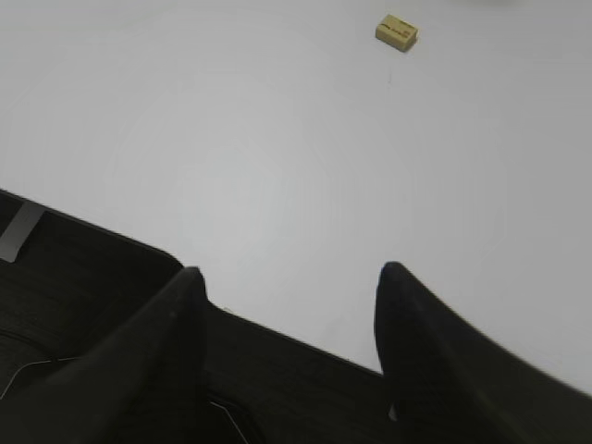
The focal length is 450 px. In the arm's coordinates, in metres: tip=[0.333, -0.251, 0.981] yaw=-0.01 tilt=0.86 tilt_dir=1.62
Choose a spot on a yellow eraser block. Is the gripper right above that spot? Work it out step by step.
Yellow eraser block: at (393, 31)
Where the gripper would land: (315, 398)
Error right in the image ≈ 0.081 m
Error up in the image ≈ 0.274 m
Image right, in the arm's axes = (cos(yaw), sin(yaw)) = (cos(-0.01), sin(-0.01)) = (1.000, -0.010)
Image up, in the arm's axes = (-sin(yaw), cos(yaw)) = (0.010, 1.000)
Move = error right · image right + error up · image up = 0.081 · (1.000, -0.010) + 0.274 · (0.010, 1.000) = (0.084, 0.273) m
Target = tip + move = (0.333, -0.251) + (0.084, 0.273) = (0.417, 0.022) m
Length of the move = √(0.084² + 0.273²) = 0.286 m
Lined up (within 0.02 m)? 0.286 ≥ 0.02, so no
